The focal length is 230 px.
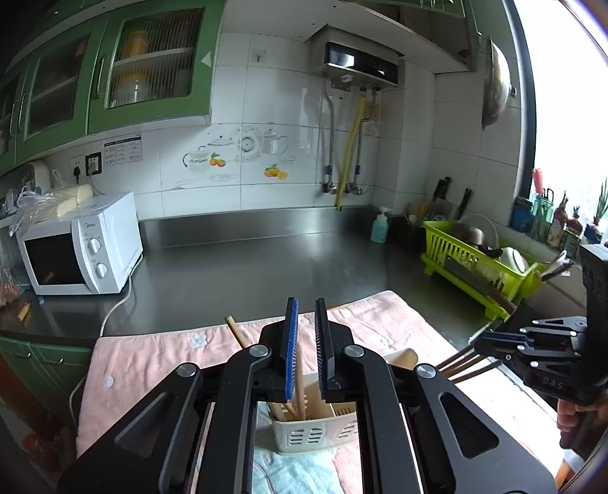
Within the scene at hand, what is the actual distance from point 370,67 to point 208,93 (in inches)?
24.76

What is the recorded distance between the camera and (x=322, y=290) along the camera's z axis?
2.166 ft

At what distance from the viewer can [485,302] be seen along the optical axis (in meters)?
0.53

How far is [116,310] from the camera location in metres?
0.46

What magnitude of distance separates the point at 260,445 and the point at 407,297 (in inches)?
22.03

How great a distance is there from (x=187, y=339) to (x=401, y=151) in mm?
1051

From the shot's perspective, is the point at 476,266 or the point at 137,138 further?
the point at 137,138

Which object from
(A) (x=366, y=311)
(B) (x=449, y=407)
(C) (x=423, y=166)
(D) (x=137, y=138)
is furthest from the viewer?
(C) (x=423, y=166)

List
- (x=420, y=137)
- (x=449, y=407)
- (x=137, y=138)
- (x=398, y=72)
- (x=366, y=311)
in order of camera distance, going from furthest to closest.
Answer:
(x=420, y=137)
(x=398, y=72)
(x=137, y=138)
(x=366, y=311)
(x=449, y=407)

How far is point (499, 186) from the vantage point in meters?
0.69

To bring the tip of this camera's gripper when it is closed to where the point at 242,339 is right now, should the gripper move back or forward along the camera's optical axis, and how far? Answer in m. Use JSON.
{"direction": "forward", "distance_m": 0.075}

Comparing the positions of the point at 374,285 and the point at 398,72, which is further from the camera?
the point at 398,72

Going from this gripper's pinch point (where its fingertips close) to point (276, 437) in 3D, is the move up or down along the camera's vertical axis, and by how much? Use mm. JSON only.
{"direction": "down", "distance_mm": 194}

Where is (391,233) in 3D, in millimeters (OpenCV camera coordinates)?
(398, -59, 1051)

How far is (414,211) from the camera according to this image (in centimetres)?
105.1

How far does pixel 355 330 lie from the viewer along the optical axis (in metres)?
0.49

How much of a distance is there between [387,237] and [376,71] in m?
0.74

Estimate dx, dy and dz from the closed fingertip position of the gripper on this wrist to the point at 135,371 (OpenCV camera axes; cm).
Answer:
(-32.7, 20.7, 18.1)

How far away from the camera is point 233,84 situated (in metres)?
0.72

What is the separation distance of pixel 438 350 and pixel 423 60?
1.12m

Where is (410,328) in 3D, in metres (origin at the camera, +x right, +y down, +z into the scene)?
(0.251, 0.199, 0.502)

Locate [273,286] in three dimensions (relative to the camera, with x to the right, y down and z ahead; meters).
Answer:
(-0.096, 0.117, 0.662)

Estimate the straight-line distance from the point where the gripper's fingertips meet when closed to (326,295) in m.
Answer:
0.52

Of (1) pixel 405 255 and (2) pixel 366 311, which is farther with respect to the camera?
(1) pixel 405 255

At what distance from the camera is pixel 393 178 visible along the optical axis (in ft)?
3.29

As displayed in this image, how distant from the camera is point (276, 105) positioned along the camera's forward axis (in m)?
0.81

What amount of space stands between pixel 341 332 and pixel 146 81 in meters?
0.82
